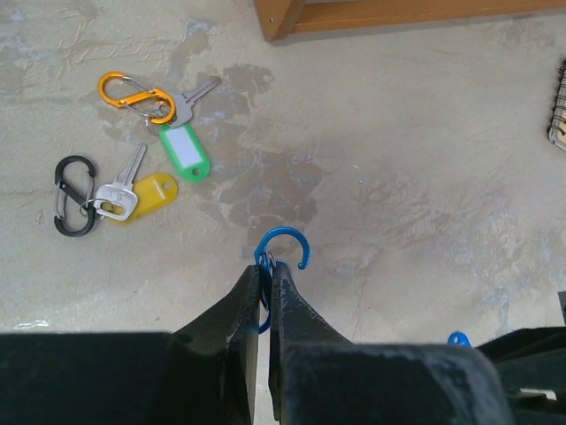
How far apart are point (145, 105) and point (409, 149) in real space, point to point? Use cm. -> 21.5 cm.
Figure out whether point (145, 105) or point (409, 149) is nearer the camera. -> Point (145, 105).
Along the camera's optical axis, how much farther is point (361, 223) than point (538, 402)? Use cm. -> 15.9 cm.
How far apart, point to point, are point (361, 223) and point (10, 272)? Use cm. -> 23.8 cm.
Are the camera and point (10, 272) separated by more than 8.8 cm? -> Yes.
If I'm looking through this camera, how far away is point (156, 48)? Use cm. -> 24.0 cm.
